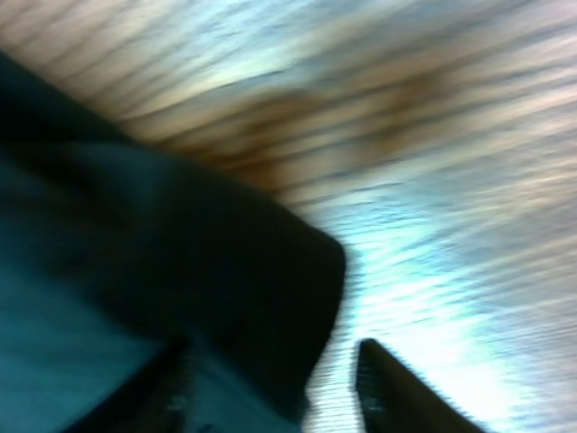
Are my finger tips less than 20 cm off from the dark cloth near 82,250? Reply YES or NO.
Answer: YES.
